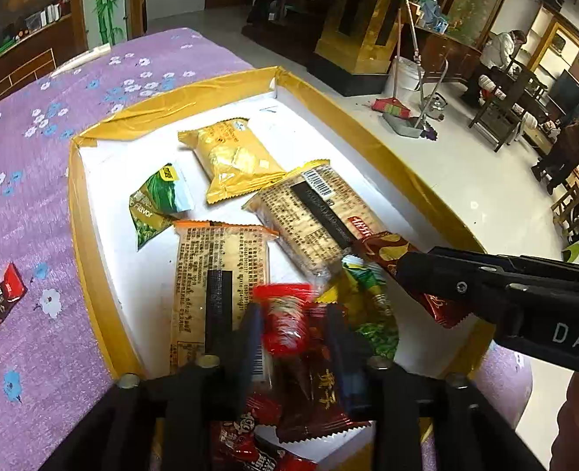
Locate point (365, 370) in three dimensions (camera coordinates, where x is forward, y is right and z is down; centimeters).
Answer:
(7.3, 2.4, 4.2)

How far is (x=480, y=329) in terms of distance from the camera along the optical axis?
5.64 inches

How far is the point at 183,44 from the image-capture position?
385mm

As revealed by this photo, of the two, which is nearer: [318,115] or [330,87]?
[318,115]

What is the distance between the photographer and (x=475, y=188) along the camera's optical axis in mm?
1590

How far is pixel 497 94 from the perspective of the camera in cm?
178.0

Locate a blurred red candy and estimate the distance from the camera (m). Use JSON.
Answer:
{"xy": [289, 324], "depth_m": 0.108}

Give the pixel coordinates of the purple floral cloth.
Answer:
[34,114]

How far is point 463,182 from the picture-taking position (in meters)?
1.586

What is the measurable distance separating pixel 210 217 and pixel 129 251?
67 millimetres

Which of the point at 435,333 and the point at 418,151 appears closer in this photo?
the point at 435,333

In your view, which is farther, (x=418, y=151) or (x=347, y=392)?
(x=418, y=151)

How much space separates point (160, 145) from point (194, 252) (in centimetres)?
13.7

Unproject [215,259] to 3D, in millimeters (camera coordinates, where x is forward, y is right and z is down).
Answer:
(157, -44, 14)

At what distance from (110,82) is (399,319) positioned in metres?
0.479

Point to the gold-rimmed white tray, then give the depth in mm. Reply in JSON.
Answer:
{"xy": [91, 219], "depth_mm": 167}

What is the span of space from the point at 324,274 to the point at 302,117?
185mm

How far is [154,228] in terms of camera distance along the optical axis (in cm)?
17.4

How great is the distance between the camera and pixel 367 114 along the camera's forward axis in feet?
5.799

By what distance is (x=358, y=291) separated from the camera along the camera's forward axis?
0.488 ft
